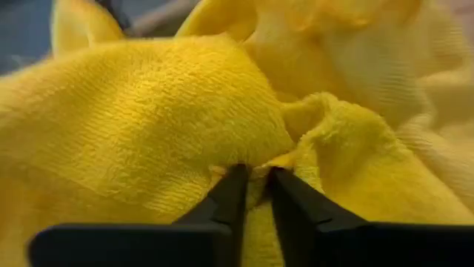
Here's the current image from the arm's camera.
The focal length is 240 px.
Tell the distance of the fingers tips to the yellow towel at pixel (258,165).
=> The gap is 1.1 cm.
